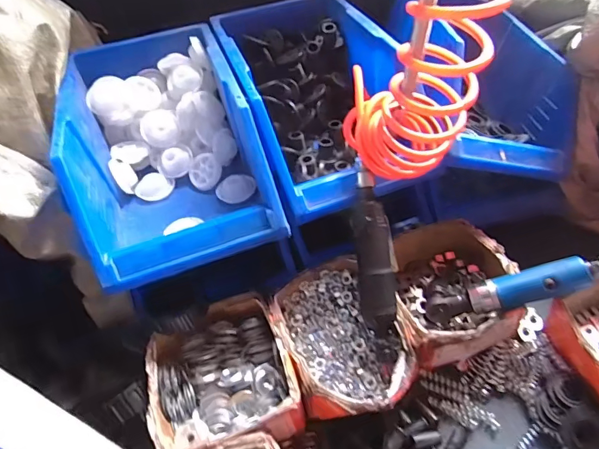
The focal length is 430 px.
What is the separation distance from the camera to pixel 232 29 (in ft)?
2.06

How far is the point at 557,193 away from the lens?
58.1 centimetres

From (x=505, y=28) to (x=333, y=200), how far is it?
433mm

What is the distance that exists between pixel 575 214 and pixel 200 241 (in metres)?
0.51

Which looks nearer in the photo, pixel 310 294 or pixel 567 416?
pixel 567 416

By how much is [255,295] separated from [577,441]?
37.5 centimetres

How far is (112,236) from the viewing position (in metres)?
0.51

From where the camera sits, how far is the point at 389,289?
0.47 metres

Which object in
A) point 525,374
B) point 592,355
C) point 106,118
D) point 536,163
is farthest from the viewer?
point 106,118

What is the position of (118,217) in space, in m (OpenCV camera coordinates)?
(-0.225, -0.008, 0.563)

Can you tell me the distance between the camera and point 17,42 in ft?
1.68

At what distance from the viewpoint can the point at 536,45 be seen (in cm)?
58.1

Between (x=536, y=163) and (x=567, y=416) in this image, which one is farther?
(x=536, y=163)

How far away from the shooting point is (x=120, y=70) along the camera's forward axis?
2.036ft

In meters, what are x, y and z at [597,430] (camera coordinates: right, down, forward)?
(0.295, 0.204, 0.396)

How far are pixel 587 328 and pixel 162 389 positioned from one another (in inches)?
19.22

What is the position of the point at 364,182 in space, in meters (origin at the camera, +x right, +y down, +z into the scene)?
(0.074, -0.047, 0.475)

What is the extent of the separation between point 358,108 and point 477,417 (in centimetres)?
36.5

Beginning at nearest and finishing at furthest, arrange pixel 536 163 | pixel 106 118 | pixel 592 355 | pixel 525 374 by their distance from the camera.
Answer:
pixel 592 355 → pixel 525 374 → pixel 536 163 → pixel 106 118

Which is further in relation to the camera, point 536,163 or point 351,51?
point 351,51

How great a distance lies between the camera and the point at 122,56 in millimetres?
615

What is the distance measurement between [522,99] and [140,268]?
0.56 metres

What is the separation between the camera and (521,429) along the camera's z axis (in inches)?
17.02
